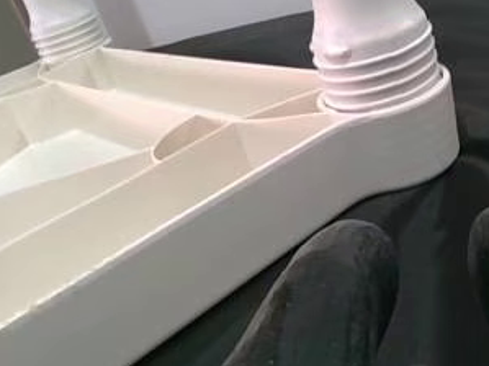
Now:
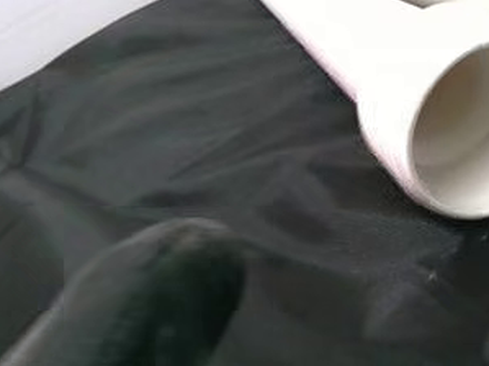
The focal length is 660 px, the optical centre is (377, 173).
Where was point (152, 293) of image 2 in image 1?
on the gripper
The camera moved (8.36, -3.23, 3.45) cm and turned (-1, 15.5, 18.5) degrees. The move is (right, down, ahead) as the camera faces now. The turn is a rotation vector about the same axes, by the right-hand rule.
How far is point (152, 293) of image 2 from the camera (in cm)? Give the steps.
Match in image 1: it moves with the camera, so can't triangulate
Estimated depth ≈ 7.4 cm
